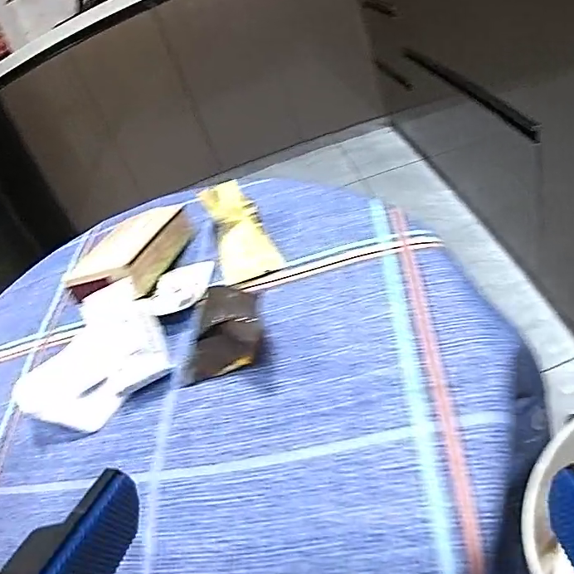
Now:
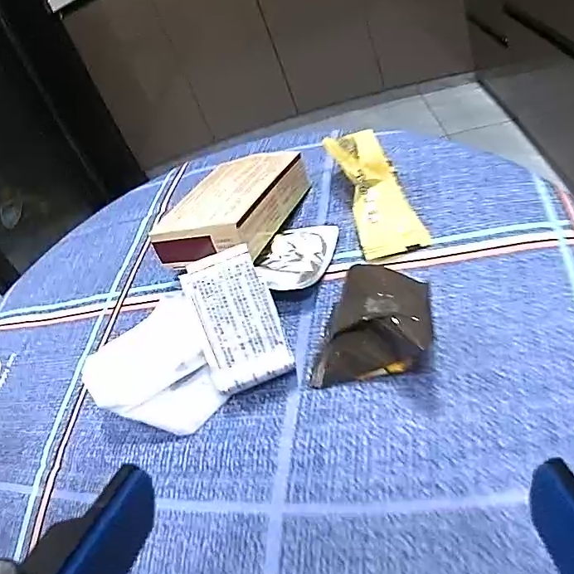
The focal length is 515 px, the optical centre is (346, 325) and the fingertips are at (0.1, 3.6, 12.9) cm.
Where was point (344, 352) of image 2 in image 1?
[202, 354]
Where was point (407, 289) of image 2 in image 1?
[243, 300]
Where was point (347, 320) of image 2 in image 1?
[202, 330]
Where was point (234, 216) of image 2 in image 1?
[125, 260]
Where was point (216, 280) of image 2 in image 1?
[112, 312]
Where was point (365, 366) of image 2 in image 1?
[220, 364]
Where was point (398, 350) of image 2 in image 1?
[240, 348]
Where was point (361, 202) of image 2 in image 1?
[225, 240]
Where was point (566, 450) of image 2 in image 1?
[373, 411]
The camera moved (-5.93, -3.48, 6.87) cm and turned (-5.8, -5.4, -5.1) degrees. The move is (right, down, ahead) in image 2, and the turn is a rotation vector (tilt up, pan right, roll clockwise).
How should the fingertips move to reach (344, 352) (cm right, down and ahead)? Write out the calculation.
Match in image 1: (202, 354)
Lens distortion: small
With the camera's turn undone = (202, 354) rotated by (5.8, 5.4, 5.1) degrees = (253, 291)
Disparity in x = 253 - 344 = -91 px
Pixels from centre = 253 - 346 = -93 px
Depth = (focal length * move right - pixels from centre * move ahead) / disparity = (515 * (-5.93) - (-93) * 6.87) / (-91) = (-3053.95 - (-638.91)) / (-91) = -2415.04 / (-91) = 26.5 cm
Right of the camera = (x - centre x) * depth / focal length = (344 - 346) * 26.5 / 515 = -0.1 cm
Down from the camera = (y - centre y) * depth / focal length = (352 - 325) * 26.5 / 515 = 1.4 cm
Offset = (right, down, depth) - fingertips = (-0.1, 1.4, 26.5) - (0.1, 3.6, 12.9) = (-0.2, -2.2, 13.6) cm
Between the fingers? no
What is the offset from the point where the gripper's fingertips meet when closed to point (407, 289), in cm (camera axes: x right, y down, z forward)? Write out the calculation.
Match in image 1: (243, 300)
Lens distortion: small
With the camera's turn undone = (243, 300) rotated by (5.8, 5.4, 5.1) degrees = (297, 241)
Disparity in x = 297 - 407 = -110 px
Pixels from centre = 297 - 346 = -49 px
Depth = (focal length * move right - pixels from centre * move ahead) / disparity = (515 * (-5.93) - (-49) * 6.87) / (-110) = (-3053.95 - (-336.63)) / (-110) = -2717.32 / (-110) = 24.7 cm
Right of the camera = (x - centre x) * depth / focal length = (407 - 346) * 24.7 / 515 = 2.9 cm
Down from the camera = (y - centre y) * depth / focal length = (289 - 325) * 24.7 / 515 = -1.7 cm
Offset = (right, down, depth) - fingertips = (2.9, -1.7, 24.7) - (0.1, 3.6, 12.9) = (2.8, -5.3, 11.8) cm
Between the fingers? no
